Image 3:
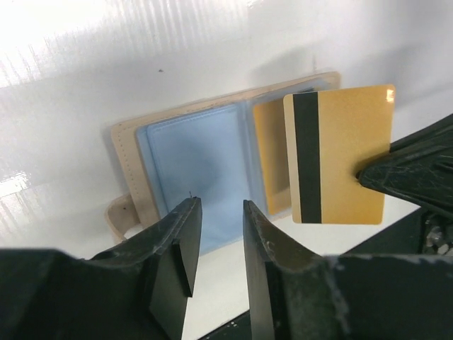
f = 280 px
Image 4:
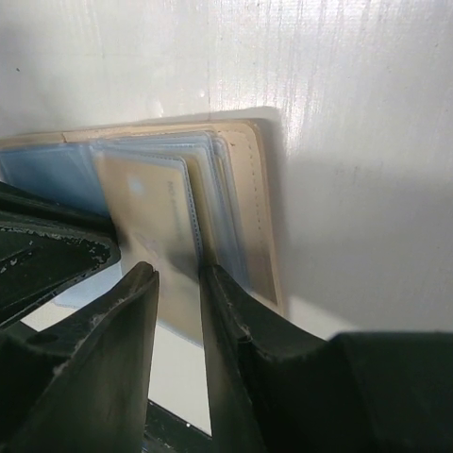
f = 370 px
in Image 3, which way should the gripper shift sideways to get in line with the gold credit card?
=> right
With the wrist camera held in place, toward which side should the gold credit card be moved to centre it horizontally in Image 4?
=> right
